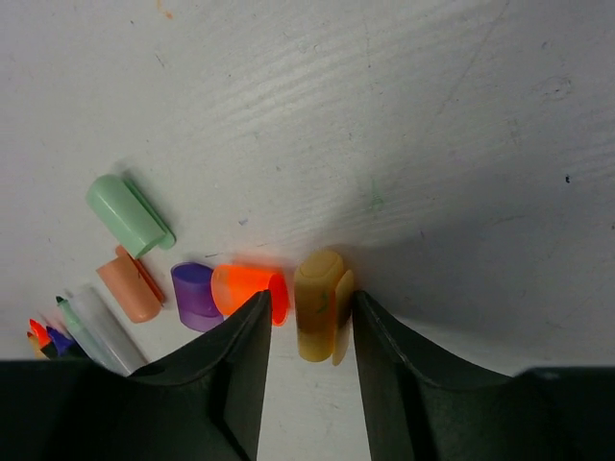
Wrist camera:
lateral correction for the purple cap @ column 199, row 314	Left
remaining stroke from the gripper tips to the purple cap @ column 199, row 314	9 mm
